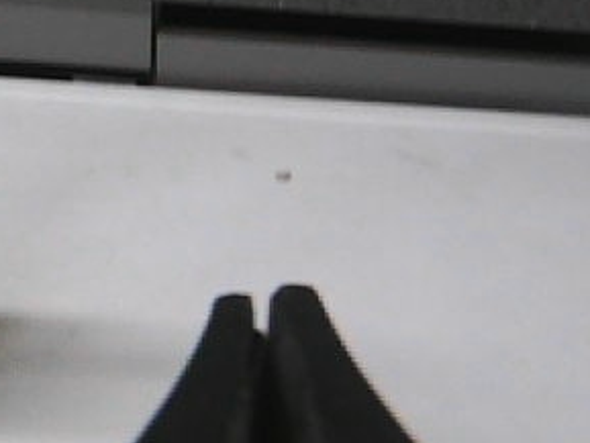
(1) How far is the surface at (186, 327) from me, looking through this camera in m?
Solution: approximately 0.41 meters
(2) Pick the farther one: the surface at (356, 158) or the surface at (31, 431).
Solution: the surface at (356, 158)
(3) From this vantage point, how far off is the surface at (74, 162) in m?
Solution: approximately 0.52 meters
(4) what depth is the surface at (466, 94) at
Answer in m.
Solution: approximately 0.60 meters
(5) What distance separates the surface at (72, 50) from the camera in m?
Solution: approximately 0.59 meters
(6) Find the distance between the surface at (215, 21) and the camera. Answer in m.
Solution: approximately 0.59 meters
